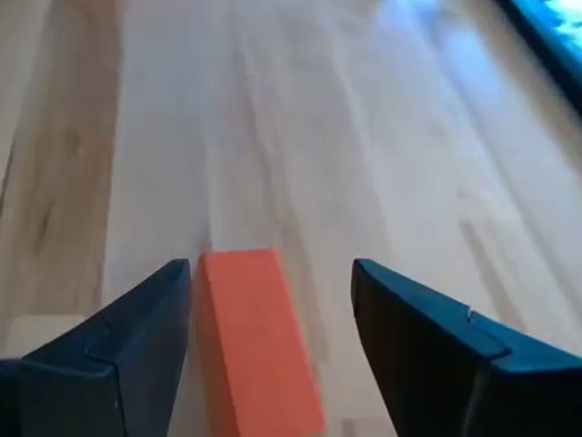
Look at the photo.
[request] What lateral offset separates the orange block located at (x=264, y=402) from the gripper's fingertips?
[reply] 0.3 centimetres to the left, roughly.
